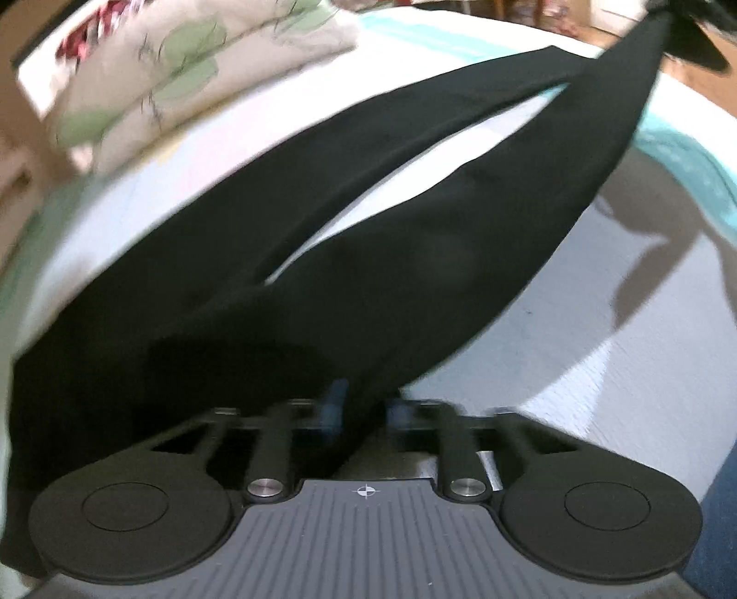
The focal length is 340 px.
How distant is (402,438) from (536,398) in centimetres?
7.6

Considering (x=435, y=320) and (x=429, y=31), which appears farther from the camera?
(x=429, y=31)

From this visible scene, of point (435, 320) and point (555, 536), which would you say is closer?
point (555, 536)

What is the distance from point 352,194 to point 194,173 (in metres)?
0.24

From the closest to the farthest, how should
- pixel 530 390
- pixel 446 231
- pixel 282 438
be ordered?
pixel 282 438, pixel 530 390, pixel 446 231

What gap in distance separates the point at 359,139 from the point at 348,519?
0.929 ft

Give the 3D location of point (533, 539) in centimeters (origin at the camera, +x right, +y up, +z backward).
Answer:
(2.8, -4.0, -4.1)

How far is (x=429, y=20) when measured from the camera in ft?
1.95

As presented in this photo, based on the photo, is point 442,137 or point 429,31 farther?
point 429,31

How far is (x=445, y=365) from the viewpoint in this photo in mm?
145

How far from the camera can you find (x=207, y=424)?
81mm

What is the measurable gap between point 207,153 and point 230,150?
0.173ft

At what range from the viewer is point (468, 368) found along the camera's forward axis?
14.6 cm

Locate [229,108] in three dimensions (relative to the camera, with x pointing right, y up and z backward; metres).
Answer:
(-0.236, 0.331, -0.473)

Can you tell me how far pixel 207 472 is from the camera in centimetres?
6.1

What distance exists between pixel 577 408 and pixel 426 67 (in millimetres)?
431

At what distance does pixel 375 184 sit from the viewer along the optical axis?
0.762 feet

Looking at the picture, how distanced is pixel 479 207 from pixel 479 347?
0.253 feet

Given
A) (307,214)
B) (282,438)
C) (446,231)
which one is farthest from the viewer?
(307,214)

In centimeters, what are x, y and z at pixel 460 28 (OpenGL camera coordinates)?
(18.4, 54.2, -48.6)

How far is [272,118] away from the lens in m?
0.37

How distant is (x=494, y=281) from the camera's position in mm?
155

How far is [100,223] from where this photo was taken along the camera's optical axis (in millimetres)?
377
